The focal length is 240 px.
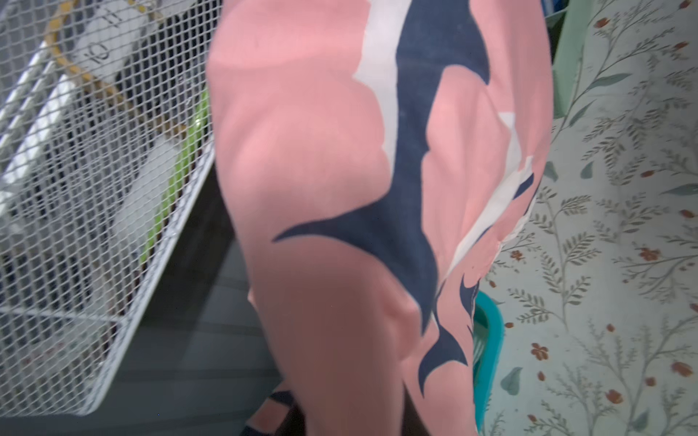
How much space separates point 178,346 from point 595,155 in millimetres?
560

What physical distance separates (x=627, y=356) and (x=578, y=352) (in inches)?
1.41

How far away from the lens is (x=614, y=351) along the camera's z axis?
0.24m

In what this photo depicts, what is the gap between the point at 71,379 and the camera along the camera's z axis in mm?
155

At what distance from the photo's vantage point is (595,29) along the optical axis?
0.35 metres

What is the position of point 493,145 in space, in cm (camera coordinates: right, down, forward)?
(5.1, -2.4, 8.7)

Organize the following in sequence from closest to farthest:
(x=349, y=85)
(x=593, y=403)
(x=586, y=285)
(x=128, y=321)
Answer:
(x=349, y=85), (x=128, y=321), (x=593, y=403), (x=586, y=285)

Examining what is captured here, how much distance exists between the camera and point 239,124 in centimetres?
6.1

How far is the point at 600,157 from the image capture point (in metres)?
0.30

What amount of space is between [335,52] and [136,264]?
183 millimetres

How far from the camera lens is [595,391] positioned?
242 mm

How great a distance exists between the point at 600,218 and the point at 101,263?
469mm

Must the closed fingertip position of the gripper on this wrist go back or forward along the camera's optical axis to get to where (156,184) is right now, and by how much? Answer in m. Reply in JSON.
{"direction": "forward", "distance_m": 0.070}

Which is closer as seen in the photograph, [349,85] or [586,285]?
[349,85]

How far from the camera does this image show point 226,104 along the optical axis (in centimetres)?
6.3

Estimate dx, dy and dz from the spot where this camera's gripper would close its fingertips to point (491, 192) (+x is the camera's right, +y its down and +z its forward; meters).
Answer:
(0.058, -0.060, 0.004)

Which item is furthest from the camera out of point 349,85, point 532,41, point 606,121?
point 606,121

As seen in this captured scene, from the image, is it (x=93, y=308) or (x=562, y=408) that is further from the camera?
(x=562, y=408)

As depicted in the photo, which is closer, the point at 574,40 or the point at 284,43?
the point at 284,43

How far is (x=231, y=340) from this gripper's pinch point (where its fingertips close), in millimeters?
315

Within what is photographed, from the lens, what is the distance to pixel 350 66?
0.06 metres

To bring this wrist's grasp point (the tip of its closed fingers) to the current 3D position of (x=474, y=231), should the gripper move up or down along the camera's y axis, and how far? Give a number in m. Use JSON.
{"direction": "up", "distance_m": 0.044}

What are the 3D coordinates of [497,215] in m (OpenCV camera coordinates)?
(0.075, -0.001, 0.123)

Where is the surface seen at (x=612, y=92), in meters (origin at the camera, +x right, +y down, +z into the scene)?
(0.336, -0.148, 0.311)

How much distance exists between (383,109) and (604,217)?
1.172 ft

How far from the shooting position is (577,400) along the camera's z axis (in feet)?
0.81

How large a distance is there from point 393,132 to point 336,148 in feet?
0.05
